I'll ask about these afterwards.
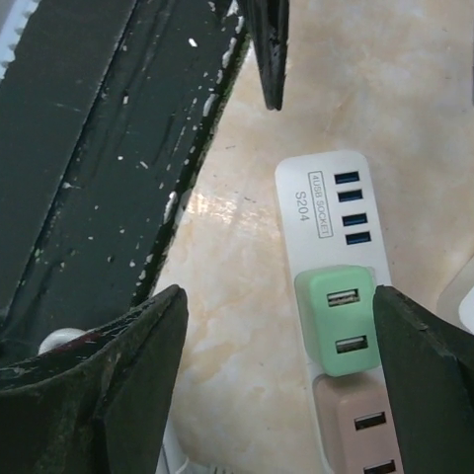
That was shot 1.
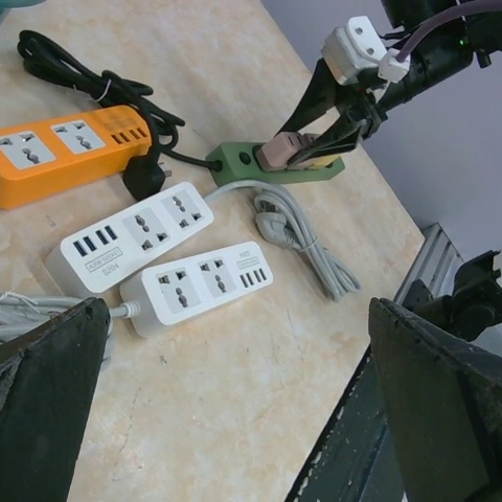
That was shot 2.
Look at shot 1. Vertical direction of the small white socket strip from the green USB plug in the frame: up
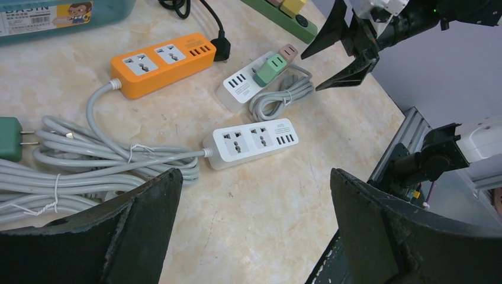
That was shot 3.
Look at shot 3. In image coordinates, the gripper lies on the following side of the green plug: left.
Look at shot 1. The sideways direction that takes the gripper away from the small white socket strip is left.
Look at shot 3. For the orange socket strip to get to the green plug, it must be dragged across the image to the right.
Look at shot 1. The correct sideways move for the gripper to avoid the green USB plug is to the left.
